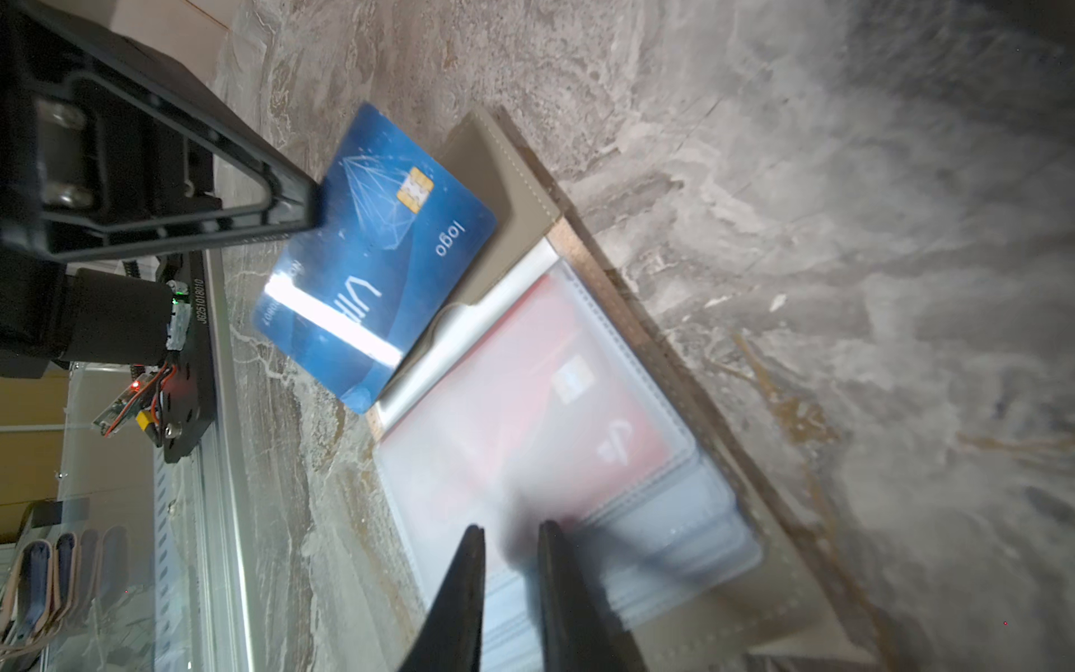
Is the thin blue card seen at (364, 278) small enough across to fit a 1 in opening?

no

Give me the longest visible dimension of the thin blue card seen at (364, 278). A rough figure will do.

roughly 3 in

